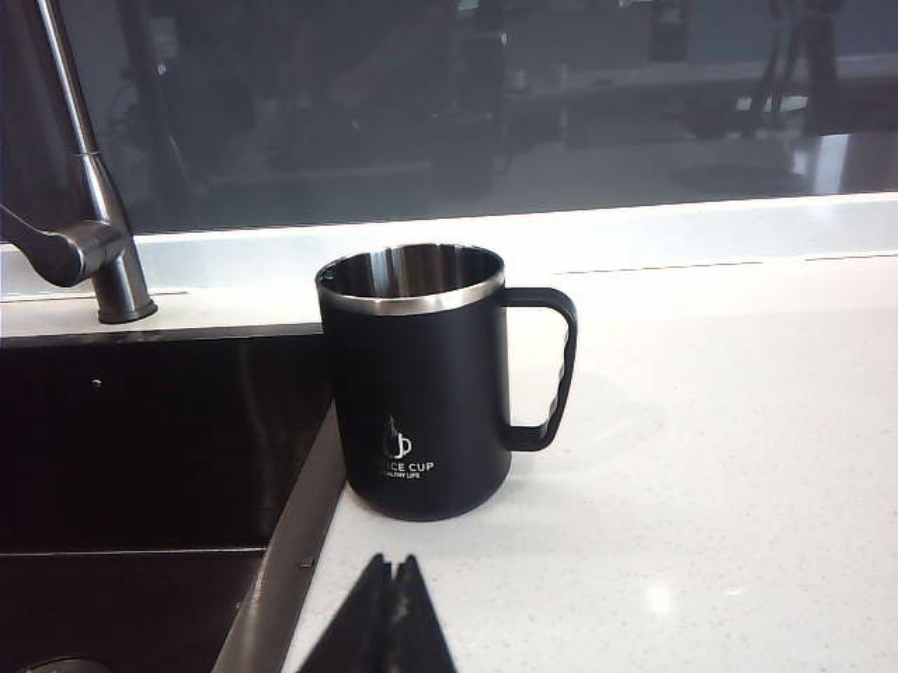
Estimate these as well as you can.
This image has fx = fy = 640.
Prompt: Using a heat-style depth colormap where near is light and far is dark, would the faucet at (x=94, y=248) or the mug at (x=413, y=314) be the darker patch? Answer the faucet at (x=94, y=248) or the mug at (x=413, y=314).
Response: the faucet

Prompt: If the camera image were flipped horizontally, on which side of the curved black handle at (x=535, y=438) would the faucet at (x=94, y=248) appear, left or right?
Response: right

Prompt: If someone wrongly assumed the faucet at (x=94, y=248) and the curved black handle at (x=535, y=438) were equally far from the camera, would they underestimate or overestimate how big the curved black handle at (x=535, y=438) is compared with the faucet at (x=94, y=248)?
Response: overestimate

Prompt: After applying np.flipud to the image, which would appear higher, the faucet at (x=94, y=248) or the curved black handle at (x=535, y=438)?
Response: the curved black handle

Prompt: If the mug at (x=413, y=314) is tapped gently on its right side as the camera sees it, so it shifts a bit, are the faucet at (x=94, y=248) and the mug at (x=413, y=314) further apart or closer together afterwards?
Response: closer together

